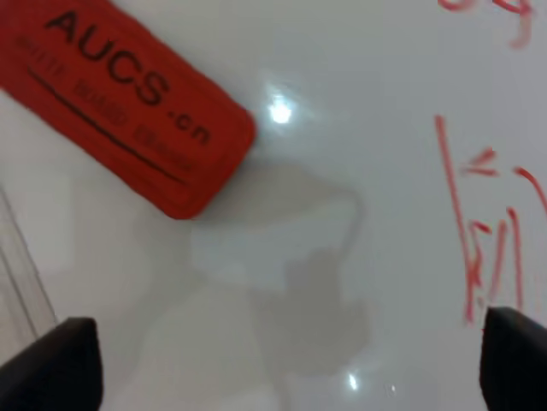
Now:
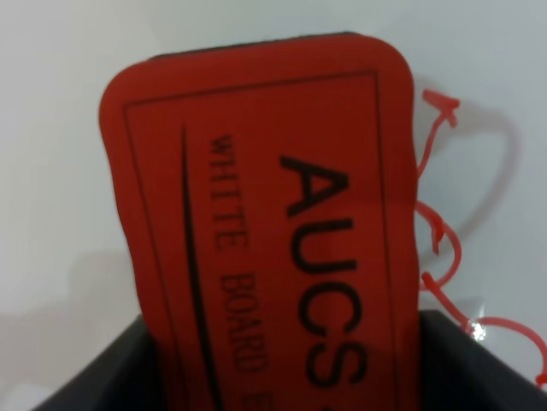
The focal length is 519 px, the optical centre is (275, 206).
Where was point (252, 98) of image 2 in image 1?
out of view
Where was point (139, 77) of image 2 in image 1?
out of view
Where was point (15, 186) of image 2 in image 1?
out of view
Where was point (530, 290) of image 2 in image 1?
out of view
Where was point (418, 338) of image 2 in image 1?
on the gripper
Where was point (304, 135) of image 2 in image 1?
out of view
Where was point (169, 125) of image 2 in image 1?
out of view
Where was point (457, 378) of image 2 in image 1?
on the gripper
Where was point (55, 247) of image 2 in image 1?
out of view
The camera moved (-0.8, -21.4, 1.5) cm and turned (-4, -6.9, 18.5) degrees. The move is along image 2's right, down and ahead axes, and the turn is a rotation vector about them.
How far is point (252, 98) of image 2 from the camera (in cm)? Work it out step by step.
Match in image 1: out of view, so can't triangulate
Depth by eye ≈ 9.3 cm
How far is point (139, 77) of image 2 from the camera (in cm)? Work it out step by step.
Match in image 1: out of view, so can't triangulate
Depth by eye ≈ 9.2 cm
